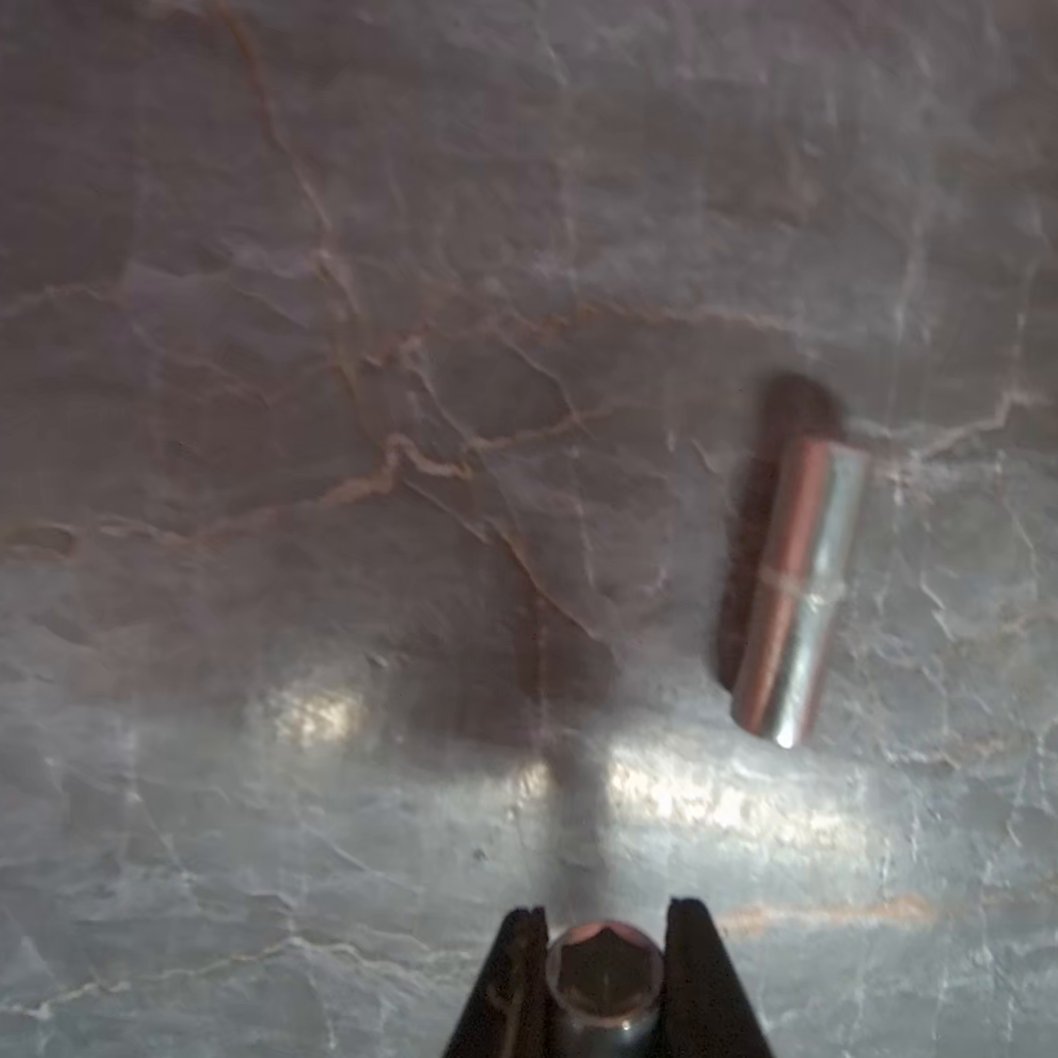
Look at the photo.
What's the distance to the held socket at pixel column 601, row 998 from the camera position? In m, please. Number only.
0.079
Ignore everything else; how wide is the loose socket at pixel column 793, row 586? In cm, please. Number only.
1.4
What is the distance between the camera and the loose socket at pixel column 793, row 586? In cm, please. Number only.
10.9
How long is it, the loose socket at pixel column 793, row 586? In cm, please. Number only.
4.8
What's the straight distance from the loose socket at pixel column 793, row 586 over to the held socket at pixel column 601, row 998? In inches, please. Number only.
2.4
